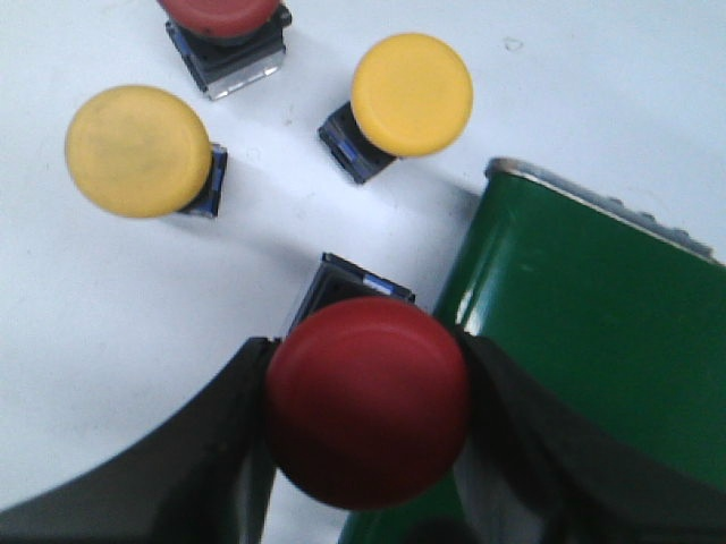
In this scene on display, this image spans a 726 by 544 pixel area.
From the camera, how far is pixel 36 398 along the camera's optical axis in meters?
0.221

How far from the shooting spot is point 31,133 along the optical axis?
220 millimetres

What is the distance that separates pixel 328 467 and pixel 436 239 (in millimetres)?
165

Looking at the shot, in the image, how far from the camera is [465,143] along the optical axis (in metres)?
0.257

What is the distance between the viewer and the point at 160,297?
23.0cm

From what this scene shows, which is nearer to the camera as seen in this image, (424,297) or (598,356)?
(598,356)

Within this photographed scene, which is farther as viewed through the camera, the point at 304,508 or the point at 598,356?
the point at 304,508

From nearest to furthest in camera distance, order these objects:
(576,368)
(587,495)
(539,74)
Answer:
(587,495) < (576,368) < (539,74)

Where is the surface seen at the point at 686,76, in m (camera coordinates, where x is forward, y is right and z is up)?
(0.280, 0.160, 0.086)

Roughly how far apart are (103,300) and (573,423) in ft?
0.653

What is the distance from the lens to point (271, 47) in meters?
0.208

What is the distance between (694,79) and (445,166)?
0.138 m

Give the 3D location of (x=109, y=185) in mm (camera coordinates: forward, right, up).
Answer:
(156, -70, 18)

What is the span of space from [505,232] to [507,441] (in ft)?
0.375

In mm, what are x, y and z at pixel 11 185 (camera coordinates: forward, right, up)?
(219, -137, 25)

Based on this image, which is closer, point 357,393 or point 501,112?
point 357,393

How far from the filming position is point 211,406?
85mm

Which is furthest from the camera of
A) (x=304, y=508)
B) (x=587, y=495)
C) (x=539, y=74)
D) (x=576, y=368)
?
(x=539, y=74)

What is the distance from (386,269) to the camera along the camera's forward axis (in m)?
0.249

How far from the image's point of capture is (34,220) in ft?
0.724

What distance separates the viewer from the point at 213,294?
9.23 inches

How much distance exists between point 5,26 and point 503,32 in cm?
20.8

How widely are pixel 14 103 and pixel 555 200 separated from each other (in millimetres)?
206
